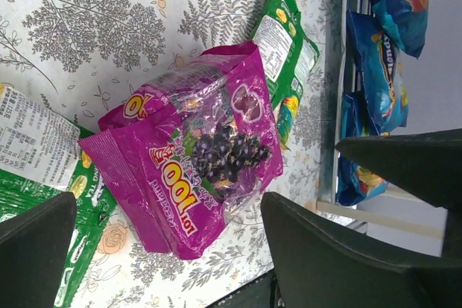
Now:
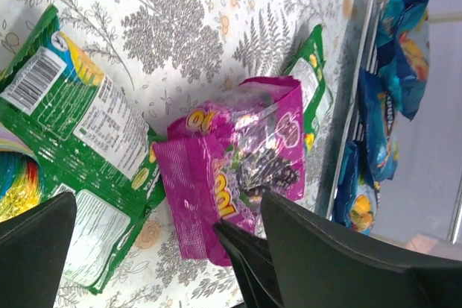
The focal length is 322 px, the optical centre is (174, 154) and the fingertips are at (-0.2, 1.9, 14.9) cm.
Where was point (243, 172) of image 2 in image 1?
[201, 157]
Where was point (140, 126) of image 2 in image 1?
[67, 132]
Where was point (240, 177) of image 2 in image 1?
[198, 163]
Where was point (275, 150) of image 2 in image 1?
[234, 127]
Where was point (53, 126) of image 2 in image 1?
out of view
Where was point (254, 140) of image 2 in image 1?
[207, 120]
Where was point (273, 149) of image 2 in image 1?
[232, 126]
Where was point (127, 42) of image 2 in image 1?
[35, 44]
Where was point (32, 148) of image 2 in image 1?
out of view
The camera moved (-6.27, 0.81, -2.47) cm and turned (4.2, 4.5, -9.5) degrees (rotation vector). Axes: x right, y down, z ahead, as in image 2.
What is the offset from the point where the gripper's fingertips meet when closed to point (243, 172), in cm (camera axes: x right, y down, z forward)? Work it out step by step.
Same point in image 1: (201, 157)
Lens distortion: small
Corrected for the turn = (201, 157) rotated by (-4.2, -4.5, 9.5) degrees = (173, 183)
Parallax in x = 173 - 243 = -70 px
Pixels from centre = 173 - 174 = -1 px
Depth = (focal length · move right - pixels from centre · move ahead) / parallax = (322 · (-6.27) - (-1) · (-2.47)) / (-70) = (-2018.94 - 2.47) / (-70) = -2021.41 / (-70) = 28.9 cm
Right of the camera = (x - centre x) · depth / focal length = (243 - 174) · 28.9 / 322 = 6.2 cm
Down from the camera = (y - centre y) · depth / focal length = (172 - 154) · 28.9 / 322 = 1.6 cm
Offset = (right, down, depth) - fingertips = (6.2, 1.6, 28.9) - (-0.2, 1.9, 14.9) = (6.4, -0.3, 14.0) cm
Would closing now pinch that exact spot? no
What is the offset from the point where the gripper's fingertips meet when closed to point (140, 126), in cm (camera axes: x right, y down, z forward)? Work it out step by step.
Same point in image 1: (67, 132)
Lens distortion: small
Corrected for the turn = (67, 132) rotated by (-4.2, -4.5, 9.5) degrees = (42, 135)
Parallax in x = 42 - 140 = -98 px
Pixels from centre = 42 - 174 = -132 px
Depth = (focal length · move right - pixels from centre · move ahead) / parallax = (322 · (-6.27) - (-132) · (-2.47)) / (-98) = (-2018.94 - 326.04) / (-98) = -2344.98 / (-98) = 23.9 cm
Right of the camera = (x - centre x) · depth / focal length = (140 - 174) · 23.9 / 322 = -2.5 cm
Down from the camera = (y - centre y) · depth / focal length = (126 - 154) · 23.9 / 322 = -2.1 cm
Offset = (right, down, depth) - fingertips = (-2.5, -2.1, 23.9) - (-0.2, 1.9, 14.9) = (-2.3, -4.0, 9.0) cm
Would closing now pinch that exact spot? no
